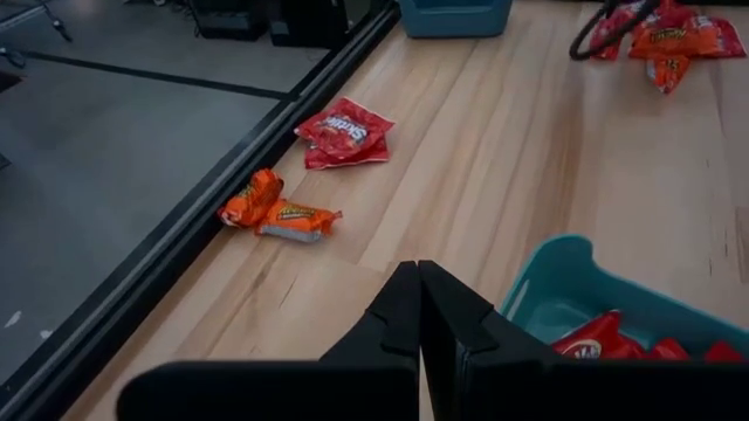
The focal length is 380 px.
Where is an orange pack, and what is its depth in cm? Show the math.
Pixel: (297, 222)
Opposite edges: (296, 239), (302, 205)
Size in the image = sqrt((302 - 296)^2 + (239 - 205)^2) = 35 px
Actual size: about 2.8 cm
Depth = focal length * actual size / size in the image = 380 * 2.8 / 35 = 30.4 cm
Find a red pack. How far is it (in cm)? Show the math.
Pixel: (344, 130)
Opposite edges: (300, 136), (391, 126)
Size in the image = sqrt((391 - 300)^2 + (136 - 126)^2) = 92 px
Actual size: about 9.2 cm
Depth = focal length * actual size / size in the image = 380 * 9.2 / 92 = 38.0 cm
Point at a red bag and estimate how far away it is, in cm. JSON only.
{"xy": [667, 350], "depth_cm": 20.8}
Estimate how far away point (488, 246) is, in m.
0.291
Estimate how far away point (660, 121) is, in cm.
36.0
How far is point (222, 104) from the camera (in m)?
2.121
